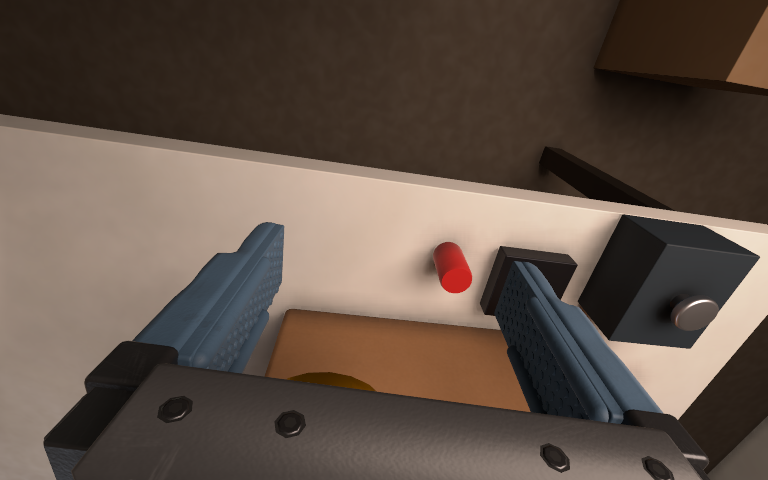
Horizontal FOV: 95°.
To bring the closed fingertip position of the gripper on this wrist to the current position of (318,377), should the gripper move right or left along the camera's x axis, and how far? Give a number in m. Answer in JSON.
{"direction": "left", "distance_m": 0.055}

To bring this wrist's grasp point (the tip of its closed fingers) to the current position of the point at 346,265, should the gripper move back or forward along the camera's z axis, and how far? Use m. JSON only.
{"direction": "forward", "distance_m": 0.388}

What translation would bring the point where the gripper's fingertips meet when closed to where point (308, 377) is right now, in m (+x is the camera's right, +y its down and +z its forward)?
(-0.063, 0.093, 0.124)

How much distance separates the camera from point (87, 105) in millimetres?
1108

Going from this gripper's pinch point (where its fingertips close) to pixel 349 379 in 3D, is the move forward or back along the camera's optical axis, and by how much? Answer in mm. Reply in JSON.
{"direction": "forward", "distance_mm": 128}

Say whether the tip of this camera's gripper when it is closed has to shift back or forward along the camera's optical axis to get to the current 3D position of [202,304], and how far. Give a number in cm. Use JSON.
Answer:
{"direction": "back", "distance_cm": 6.1}

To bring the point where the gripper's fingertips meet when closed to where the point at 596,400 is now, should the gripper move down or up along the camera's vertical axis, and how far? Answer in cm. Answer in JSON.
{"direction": "down", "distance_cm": 2.5}

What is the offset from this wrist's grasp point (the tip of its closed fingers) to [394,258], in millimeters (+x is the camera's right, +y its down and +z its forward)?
(11, 14, 385)

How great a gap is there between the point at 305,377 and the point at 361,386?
0.044 metres

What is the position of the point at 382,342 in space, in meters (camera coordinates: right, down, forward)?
(-0.002, 0.155, 0.539)

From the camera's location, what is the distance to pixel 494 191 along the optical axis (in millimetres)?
510

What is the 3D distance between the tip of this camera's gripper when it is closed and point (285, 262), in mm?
412

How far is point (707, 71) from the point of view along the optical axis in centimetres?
72.5

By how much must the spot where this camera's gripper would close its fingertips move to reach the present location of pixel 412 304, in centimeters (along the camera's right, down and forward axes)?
(4.2, 9.2, 42.8)

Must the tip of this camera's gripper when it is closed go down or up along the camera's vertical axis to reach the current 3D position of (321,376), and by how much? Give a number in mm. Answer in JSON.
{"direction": "down", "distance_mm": 93}

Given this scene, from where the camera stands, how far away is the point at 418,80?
1101 millimetres

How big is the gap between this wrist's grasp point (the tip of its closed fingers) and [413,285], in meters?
0.416

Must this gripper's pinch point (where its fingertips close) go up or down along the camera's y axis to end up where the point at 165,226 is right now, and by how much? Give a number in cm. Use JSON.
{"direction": "up", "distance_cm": 3.2}
